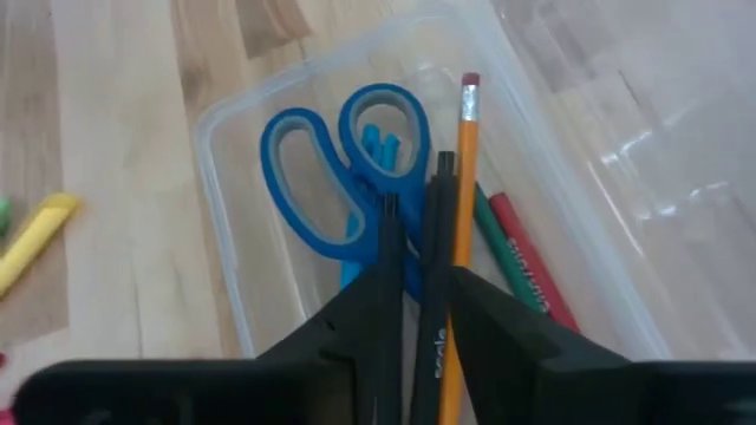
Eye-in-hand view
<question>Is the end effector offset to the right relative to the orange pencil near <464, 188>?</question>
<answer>Nope</answer>
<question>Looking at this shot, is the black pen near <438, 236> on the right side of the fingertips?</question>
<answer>Yep</answer>
